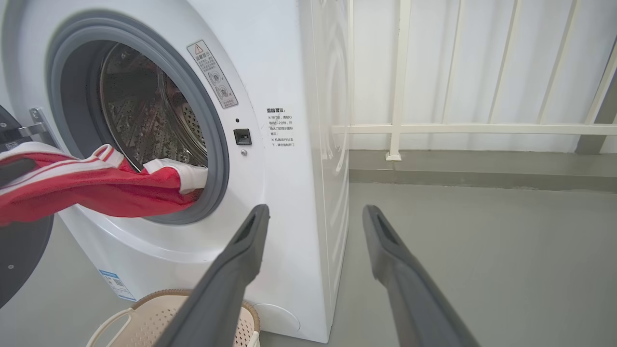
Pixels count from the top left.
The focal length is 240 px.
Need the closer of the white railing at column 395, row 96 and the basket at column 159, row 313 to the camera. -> It's the basket.
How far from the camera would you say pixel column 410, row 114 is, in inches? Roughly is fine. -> The depth is 47 in.
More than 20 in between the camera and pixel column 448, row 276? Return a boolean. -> true
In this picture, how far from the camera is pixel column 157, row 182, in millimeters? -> 306 mm from the camera.
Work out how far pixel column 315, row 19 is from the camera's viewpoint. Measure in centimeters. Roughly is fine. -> About 27 cm.
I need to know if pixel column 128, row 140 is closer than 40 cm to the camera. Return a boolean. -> false
